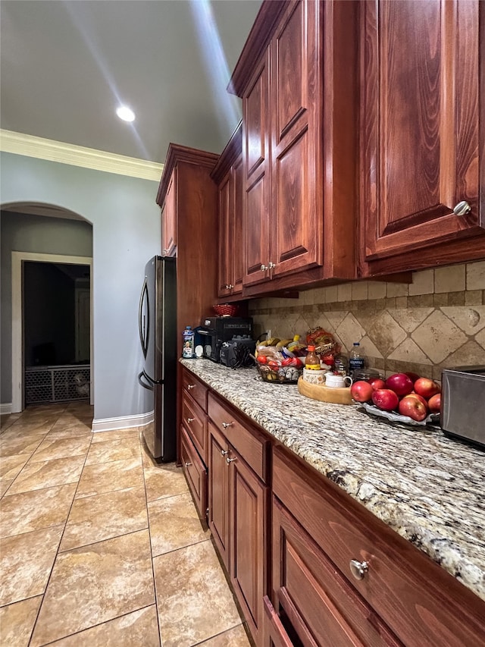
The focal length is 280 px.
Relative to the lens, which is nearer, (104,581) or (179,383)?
(104,581)

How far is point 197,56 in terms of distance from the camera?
5.89ft

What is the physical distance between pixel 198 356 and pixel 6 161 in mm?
2608

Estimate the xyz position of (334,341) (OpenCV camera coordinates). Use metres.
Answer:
(0.46, 0.09, 1.40)

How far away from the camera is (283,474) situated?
76cm

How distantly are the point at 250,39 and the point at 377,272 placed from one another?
4.29 feet

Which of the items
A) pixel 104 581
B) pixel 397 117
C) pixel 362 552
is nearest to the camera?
pixel 362 552

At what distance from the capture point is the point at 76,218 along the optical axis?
11.6 feet

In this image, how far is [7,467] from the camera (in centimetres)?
221

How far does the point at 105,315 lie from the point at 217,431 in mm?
2234

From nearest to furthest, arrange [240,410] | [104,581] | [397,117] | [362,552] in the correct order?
[362,552] → [397,117] → [240,410] → [104,581]

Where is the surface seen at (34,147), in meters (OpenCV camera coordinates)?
(-1.98, -1.68, 2.67)

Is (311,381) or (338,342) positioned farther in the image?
(338,342)

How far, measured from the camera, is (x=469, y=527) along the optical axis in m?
0.38

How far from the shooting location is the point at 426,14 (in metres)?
0.70

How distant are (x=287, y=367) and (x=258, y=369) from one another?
262 mm

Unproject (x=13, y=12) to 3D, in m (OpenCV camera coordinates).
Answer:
(-1.27, -1.72, 1.55)

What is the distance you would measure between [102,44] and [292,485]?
256cm

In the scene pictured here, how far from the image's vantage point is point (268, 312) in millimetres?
2082

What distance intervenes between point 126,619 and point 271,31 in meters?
2.50

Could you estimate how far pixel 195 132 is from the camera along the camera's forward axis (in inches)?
98.9

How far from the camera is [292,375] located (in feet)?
4.19

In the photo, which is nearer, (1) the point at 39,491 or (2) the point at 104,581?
(2) the point at 104,581
